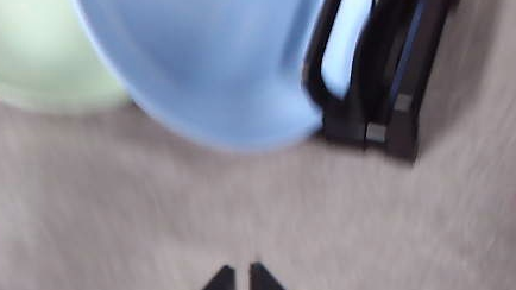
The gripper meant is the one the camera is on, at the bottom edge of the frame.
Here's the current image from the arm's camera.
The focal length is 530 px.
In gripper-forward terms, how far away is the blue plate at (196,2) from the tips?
Roughly 0.192 m.
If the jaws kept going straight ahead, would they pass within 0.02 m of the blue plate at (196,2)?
No
